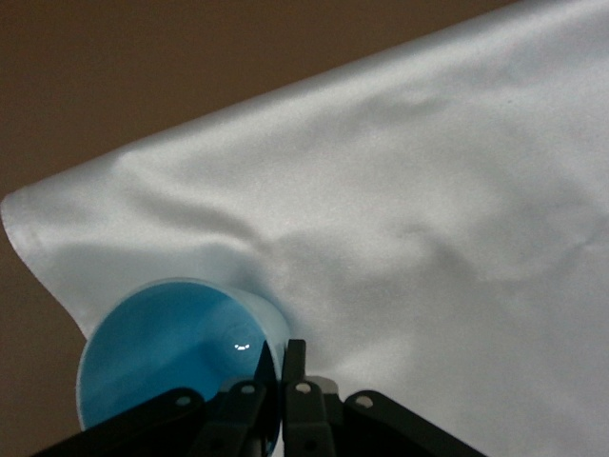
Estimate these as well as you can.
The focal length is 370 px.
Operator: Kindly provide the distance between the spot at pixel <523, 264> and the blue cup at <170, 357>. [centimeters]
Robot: 19.7
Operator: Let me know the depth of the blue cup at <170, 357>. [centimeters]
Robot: 17.9
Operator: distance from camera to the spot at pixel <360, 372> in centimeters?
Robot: 21.3
